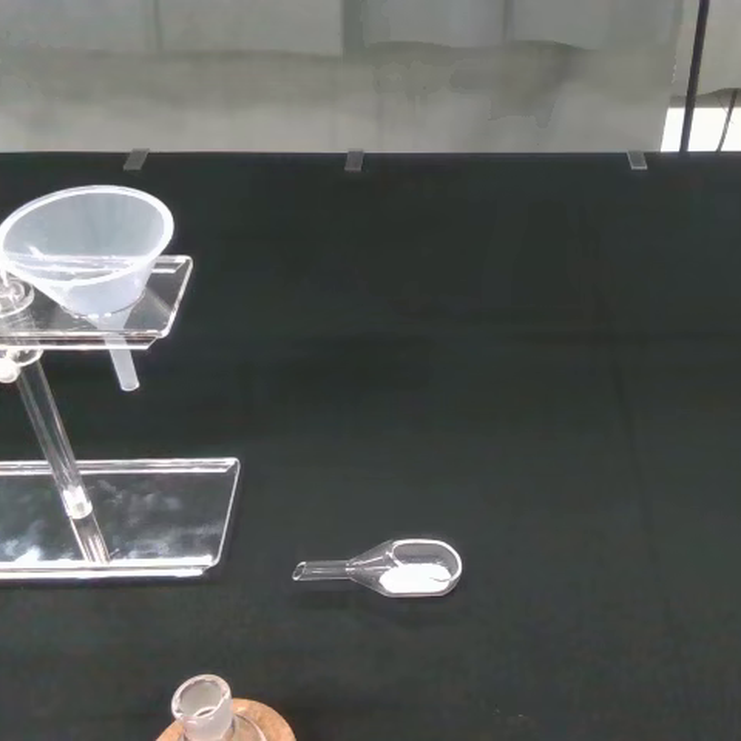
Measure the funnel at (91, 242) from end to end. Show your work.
Real size ≈ 8.0 cm
Edge pixels: (26, 205), (149, 276)
Size in the image = √((149 − 26)² + (276 − 205)²) = 142 px
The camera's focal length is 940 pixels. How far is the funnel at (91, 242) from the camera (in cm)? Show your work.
Depth = focal length × real size / size in the image = 940 × 8.0 / 142 = 53.0 cm
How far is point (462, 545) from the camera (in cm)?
63.1
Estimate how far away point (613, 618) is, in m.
0.591
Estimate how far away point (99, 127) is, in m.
1.171
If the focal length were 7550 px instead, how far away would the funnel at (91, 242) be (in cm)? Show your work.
Depth = focal length × real size / size in the image = 7550 × 8.0 / 142 = 425.4 cm
